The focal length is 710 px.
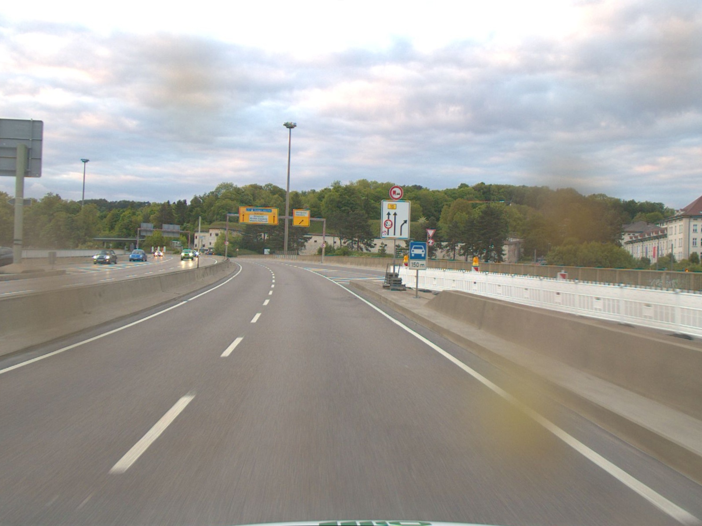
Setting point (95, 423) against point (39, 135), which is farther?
point (39, 135)

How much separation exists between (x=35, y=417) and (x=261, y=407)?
222cm

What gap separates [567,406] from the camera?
7590 mm

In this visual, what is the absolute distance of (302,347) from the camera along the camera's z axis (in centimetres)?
1239

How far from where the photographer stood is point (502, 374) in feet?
31.4

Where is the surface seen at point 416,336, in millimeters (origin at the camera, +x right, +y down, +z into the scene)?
(1339, 1439, 14542)

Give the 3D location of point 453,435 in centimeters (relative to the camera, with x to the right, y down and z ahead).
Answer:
(93, 148, 644)

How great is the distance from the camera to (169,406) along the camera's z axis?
739 cm

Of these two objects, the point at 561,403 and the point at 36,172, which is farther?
the point at 36,172

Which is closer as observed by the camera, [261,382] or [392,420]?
[392,420]

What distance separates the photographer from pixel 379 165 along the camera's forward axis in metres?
30.5

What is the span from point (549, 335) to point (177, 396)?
558 cm

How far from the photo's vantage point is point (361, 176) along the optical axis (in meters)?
30.4

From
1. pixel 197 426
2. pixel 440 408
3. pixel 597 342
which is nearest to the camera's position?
pixel 197 426

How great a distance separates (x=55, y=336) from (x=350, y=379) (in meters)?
6.71

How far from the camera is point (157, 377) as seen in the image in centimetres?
925

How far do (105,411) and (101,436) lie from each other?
3.38ft

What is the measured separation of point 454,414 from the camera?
23.6ft

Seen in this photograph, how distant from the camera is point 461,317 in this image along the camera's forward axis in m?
16.4

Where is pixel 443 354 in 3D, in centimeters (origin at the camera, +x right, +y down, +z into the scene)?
(150, 142, 1156)

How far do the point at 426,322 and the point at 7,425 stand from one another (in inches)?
457

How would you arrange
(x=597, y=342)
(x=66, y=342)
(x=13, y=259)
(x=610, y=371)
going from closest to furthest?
(x=610, y=371) → (x=597, y=342) → (x=66, y=342) → (x=13, y=259)

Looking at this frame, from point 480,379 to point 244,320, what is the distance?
1000 cm
